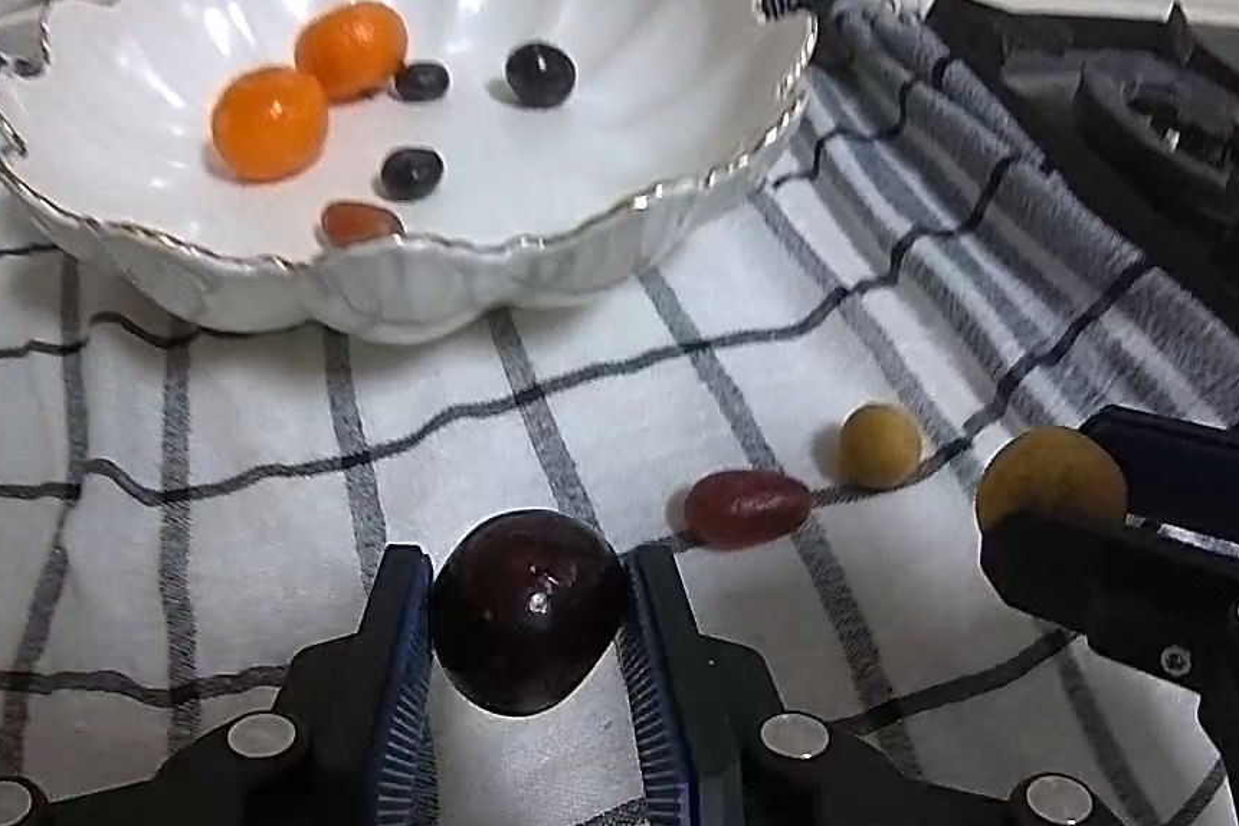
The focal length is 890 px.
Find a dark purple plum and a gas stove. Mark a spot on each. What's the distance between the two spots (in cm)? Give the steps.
Dark purple plum: at (528, 631), depth ≈ 10.7 cm
Gas stove: at (1197, 153), depth ≈ 28.5 cm
Gap across the image ≈ 30.4 cm
Depth gap = 28.5 - 10.7 = 17.8 cm
Total distance = √(gap across the image² + depth gap²) = √(30.4² + 17.8²) = 35.2 cm
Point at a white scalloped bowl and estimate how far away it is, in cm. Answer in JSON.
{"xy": [607, 246], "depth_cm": 21.6}
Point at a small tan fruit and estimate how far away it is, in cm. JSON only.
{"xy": [878, 448], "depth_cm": 21.8}
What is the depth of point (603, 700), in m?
0.19
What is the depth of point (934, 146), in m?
0.31
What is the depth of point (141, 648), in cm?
19.1
